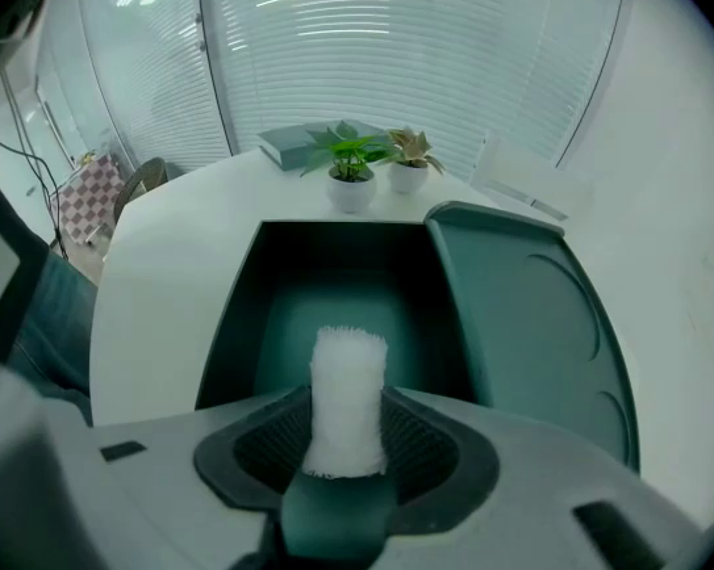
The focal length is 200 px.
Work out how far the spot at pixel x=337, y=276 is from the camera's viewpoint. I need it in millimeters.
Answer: 176 millimeters
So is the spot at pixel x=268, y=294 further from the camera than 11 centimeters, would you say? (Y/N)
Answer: Y
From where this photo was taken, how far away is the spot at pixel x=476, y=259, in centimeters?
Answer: 11.5 centimeters
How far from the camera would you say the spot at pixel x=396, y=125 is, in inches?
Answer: 17.7 inches
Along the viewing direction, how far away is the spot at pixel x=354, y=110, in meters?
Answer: 0.451 meters
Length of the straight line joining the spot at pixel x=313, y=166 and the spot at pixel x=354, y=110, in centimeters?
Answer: 47.8 centimeters
